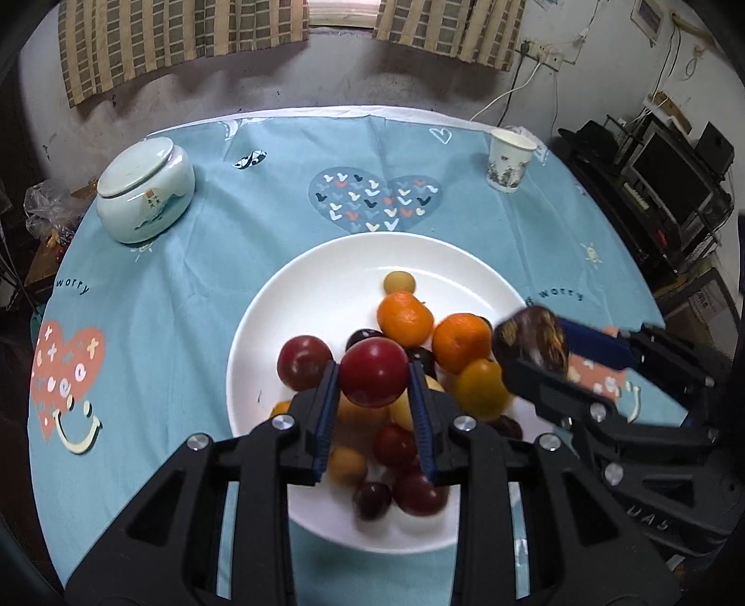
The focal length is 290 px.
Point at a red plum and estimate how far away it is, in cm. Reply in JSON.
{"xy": [373, 371], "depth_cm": 10.9}
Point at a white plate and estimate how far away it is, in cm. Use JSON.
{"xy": [279, 316], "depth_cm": 21.3}
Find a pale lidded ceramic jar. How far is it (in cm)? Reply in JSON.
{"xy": [146, 193], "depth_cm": 21.0}
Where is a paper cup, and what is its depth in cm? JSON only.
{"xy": [510, 161], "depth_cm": 33.5}
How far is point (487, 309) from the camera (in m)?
0.246
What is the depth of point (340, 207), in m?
0.312
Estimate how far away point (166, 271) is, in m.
0.233
